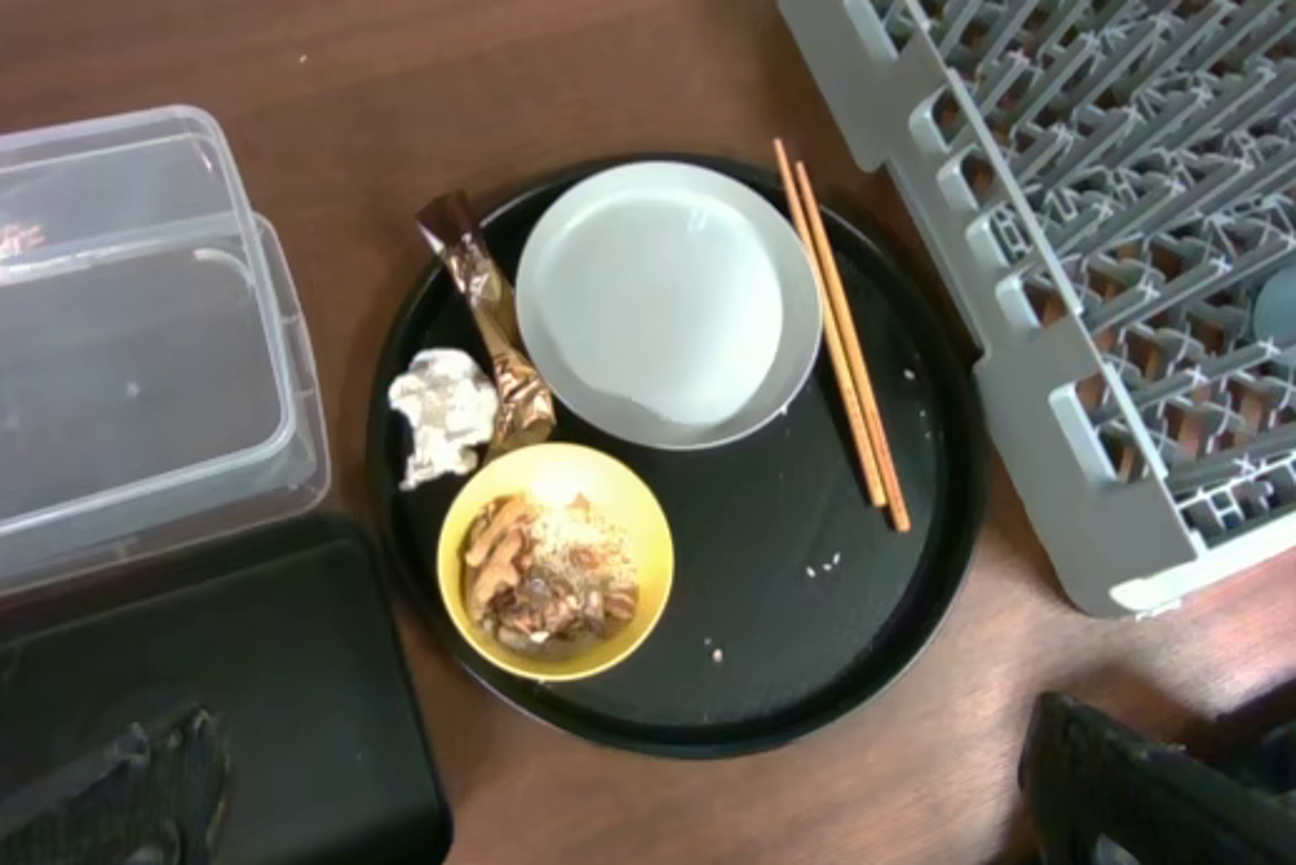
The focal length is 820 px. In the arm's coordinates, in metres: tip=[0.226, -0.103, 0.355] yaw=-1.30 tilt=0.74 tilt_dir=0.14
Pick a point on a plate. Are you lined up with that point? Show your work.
Plate: at (668, 279)
Going straight down, the gripper lands at: (548, 698)
Offset right in the picture ≈ 0.065 m
Offset up in the picture ≈ 0.254 m
Picture right, in the arm's axes = (cos(yaw), sin(yaw)) = (cos(-1.30), sin(-1.30)) = (0.267, -0.964)
Picture up, in the arm's axes = (-sin(yaw), cos(yaw)) = (0.964, 0.267)
Move = offset right * picture right + offset up * picture up = 0.065 * (0.267, -0.964) + 0.254 * (0.964, 0.267) = (0.262, 0.005) m
Target = tip + move = (0.226, -0.103) + (0.262, 0.005) = (0.488, -0.098) m
Distance to move = sqrt(0.262^2 + 0.005^2) = 0.262 m
Lined up (within 0.02 m)? 0.262 >= 0.02, so no
